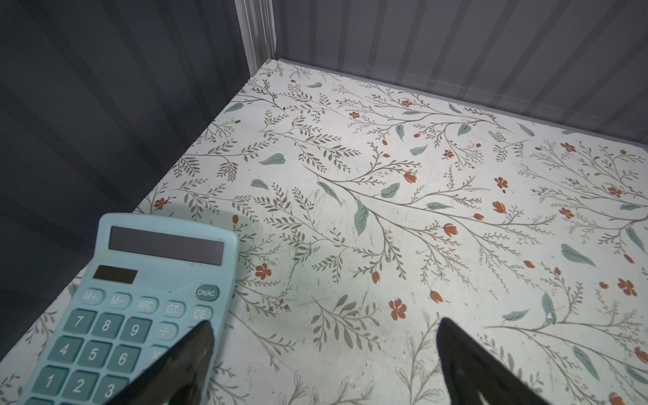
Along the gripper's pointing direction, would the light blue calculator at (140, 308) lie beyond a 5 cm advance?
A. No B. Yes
B.
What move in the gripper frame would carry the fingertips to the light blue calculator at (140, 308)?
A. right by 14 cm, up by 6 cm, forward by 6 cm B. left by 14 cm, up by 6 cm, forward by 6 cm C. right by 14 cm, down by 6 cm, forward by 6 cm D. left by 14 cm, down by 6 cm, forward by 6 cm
D.
